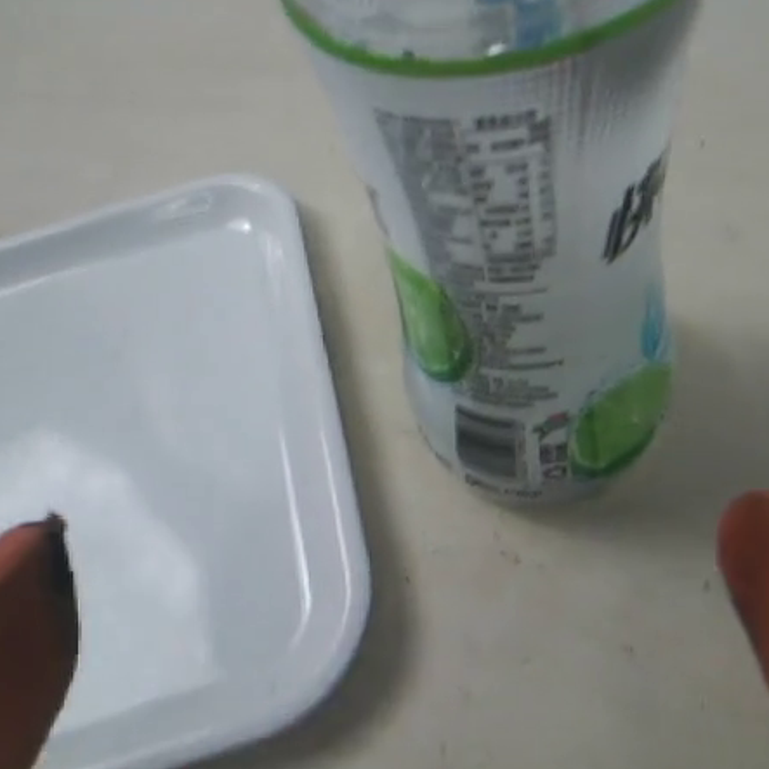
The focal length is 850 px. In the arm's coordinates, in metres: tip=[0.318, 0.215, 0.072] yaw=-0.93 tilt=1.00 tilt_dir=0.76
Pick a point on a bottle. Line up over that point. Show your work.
Bottle: at (502, 91)
Where the gripper would land: (483, 737)
Gap right in the image ≈ 0.019 m
Gap up in the image ≈ 0.059 m
Image right, in the arm's axes = (cos(yaw), sin(yaw)) = (cos(-0.93), sin(-0.93)) = (0.598, -0.802)
Image up, in the arm's axes = (-sin(yaw), cos(yaw)) = (0.802, 0.598)
Move = gap right * image right + gap up * image up = 0.019 * (0.598, -0.802) + 0.059 * (0.802, 0.598) = (0.059, 0.020) m
New position = tip + move = (0.318, 0.215) + (0.059, 0.020) = (0.377, 0.235) m
Distance to move = sqrt(0.059^2 + 0.020^2) = 0.062 m
Lined up before the move (within 0.02 m)? 0.062 >= 0.02, so no
